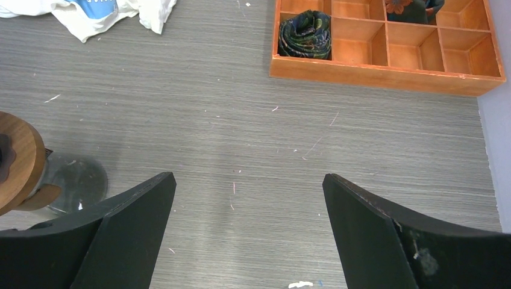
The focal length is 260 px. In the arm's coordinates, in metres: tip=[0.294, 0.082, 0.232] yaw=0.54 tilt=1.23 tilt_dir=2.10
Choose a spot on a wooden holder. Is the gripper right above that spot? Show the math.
Wooden holder: pixel (25, 168)
Spot straight below the gripper: (246, 217)
Offset right in the image ≈ -0.190 m
Offset up in the image ≈ 0.027 m
Image right, in the arm's axes = (cos(yaw), sin(yaw)) = (cos(0.54), sin(0.54)) = (0.858, 0.514)
Image up, in the arm's axes = (-sin(yaw), cos(yaw)) = (-0.514, 0.858)
Move = offset right × image right + offset up × image up = -0.190 × (0.858, 0.514) + 0.027 × (-0.514, 0.858) = (-0.177, -0.074) m
New position = tip + move = (0.294, 0.082) + (-0.177, -0.074) = (0.117, 0.008) m
Distance to move = √((-0.177)² + (-0.074)²) = 0.192 m
Lined up (within 0.02 m)? 0.192 ≥ 0.02, so no
